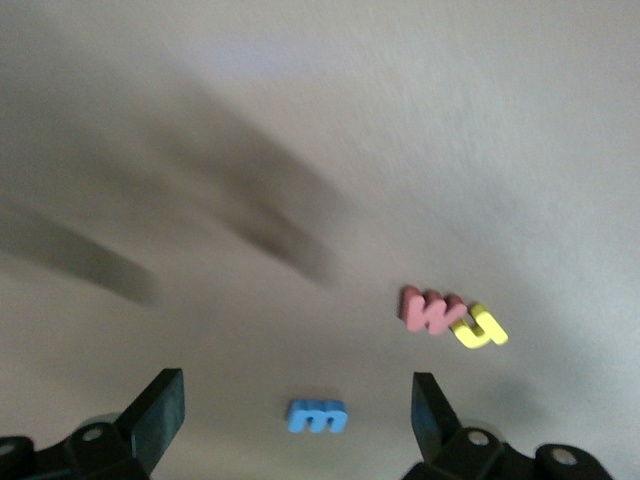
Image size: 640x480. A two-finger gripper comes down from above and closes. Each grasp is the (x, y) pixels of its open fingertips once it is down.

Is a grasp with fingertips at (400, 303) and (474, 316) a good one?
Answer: No

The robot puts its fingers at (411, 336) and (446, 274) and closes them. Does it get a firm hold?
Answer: Yes

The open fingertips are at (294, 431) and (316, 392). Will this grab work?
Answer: Yes

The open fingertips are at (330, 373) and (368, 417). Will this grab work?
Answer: No

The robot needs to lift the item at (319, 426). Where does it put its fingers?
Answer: [[307, 433], [327, 391]]

